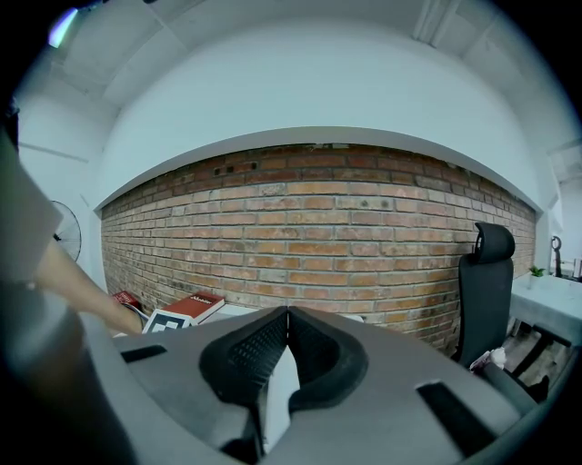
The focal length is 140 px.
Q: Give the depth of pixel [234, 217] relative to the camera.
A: Approximately 55.5 centimetres.
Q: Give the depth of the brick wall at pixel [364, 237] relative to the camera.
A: Approximately 47.7 centimetres.
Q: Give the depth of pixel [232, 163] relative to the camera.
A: Approximately 55.2 centimetres.
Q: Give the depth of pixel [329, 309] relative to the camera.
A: Approximately 50.1 centimetres.
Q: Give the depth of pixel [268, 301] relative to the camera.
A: Approximately 53.9 centimetres.
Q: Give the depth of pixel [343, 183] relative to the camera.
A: Approximately 48.4 centimetres.
